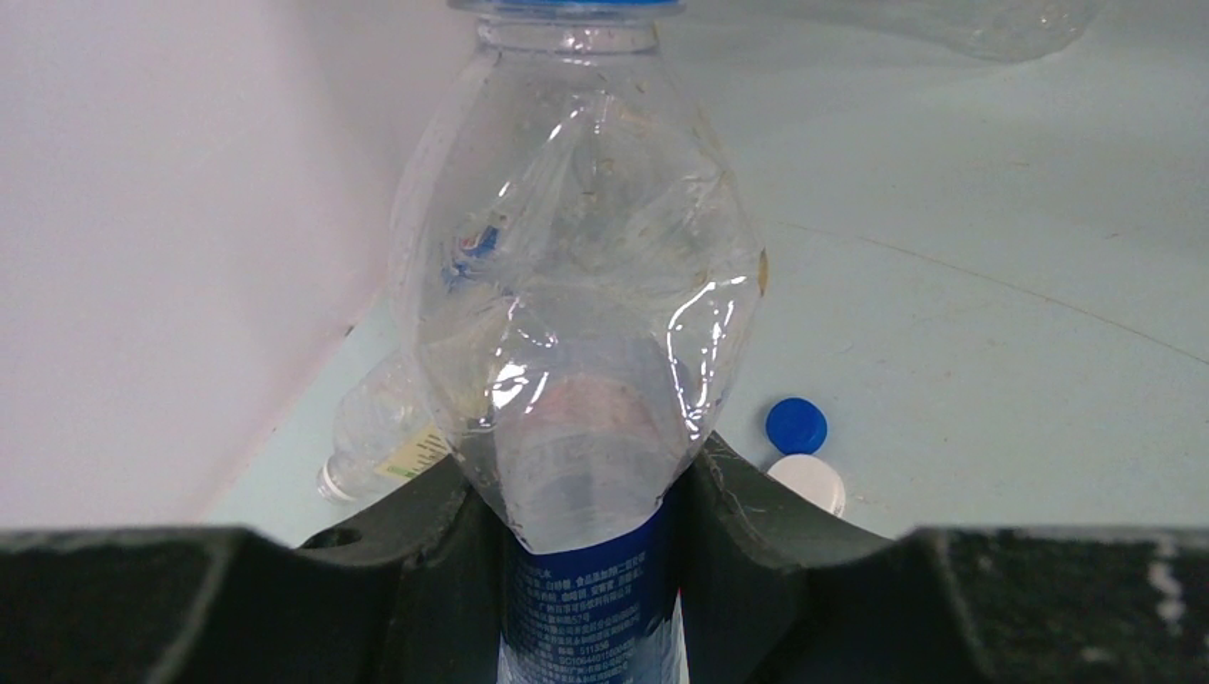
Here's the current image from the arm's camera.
Pushing the bottle located at x=543, y=369 to the white cap located at x=799, y=470 moves it, in depth from the camera, farther
compared to the blue cap located at x=794, y=423, the bottle located at x=543, y=369 is more to the left in this shot.
versus the bottle located at x=543, y=369, the blue cap located at x=794, y=423 in camera depth: farther
Since the bottle located at x=543, y=369 won't move, the white cap located at x=799, y=470 must go to the left in the image to meet it.
